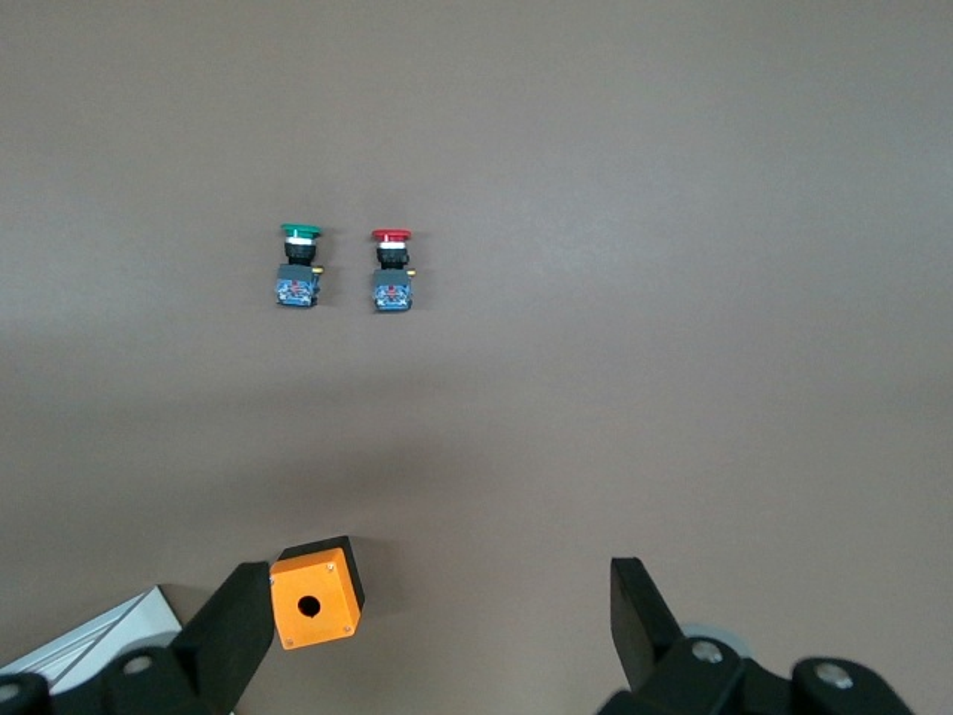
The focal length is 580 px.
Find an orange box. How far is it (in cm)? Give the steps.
Position in the image: (316, 581)
Edge pixels: (305, 545), (326, 641)
Apparent span = √((326 - 305)² + (641 - 545)²) = 98 px
Actual span ≈ 9.6 cm
Distance from the camera = focal length × actual span / apparent span = 580 × 9.6 / 98 = 56.8 cm
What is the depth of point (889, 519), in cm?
62.2
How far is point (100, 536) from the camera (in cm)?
60.6
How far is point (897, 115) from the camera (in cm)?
57.3
